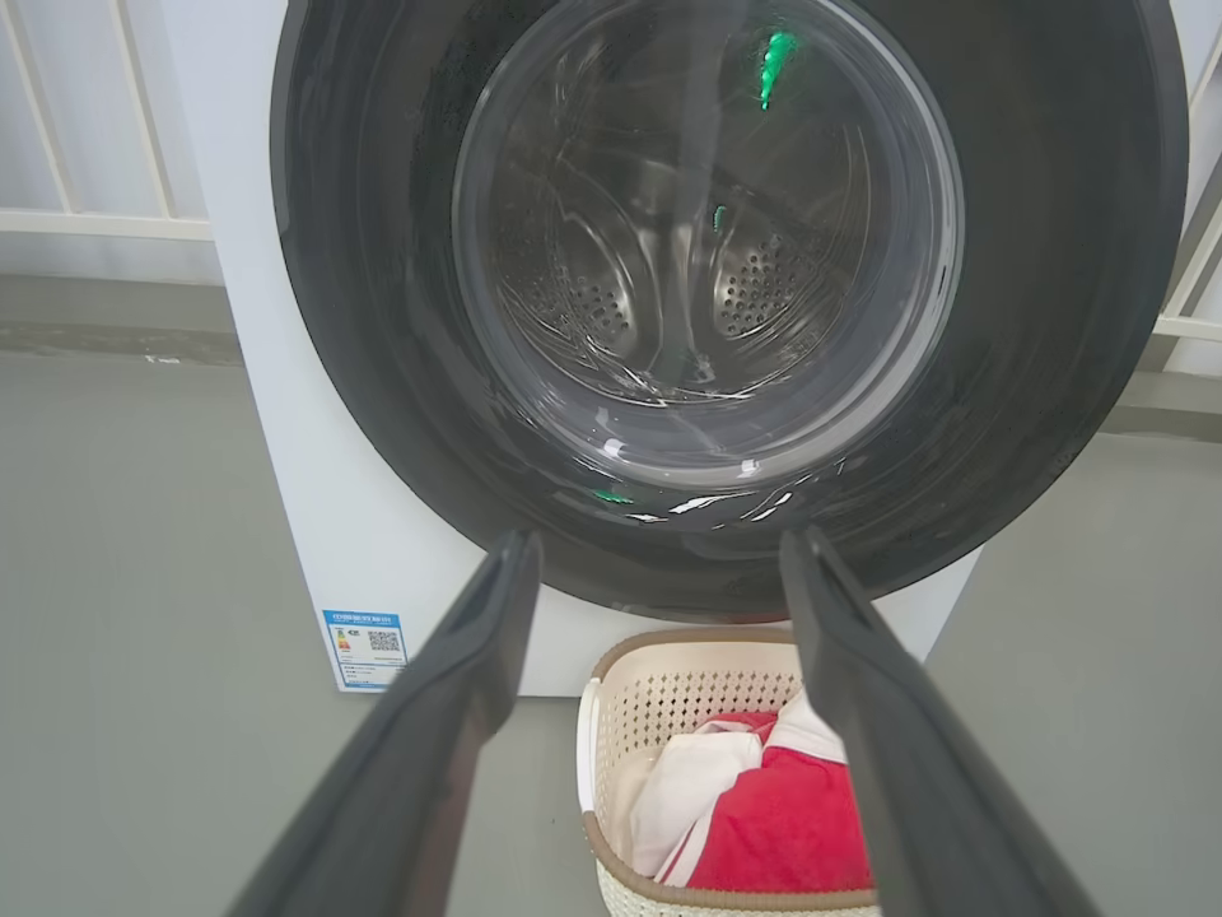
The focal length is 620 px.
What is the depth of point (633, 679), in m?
0.58
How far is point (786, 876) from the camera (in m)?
0.47
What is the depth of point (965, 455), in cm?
46.2
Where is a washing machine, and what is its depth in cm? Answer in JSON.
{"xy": [787, 180], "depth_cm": 42.2}
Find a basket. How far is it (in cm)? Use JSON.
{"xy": [679, 676], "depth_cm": 60.4}
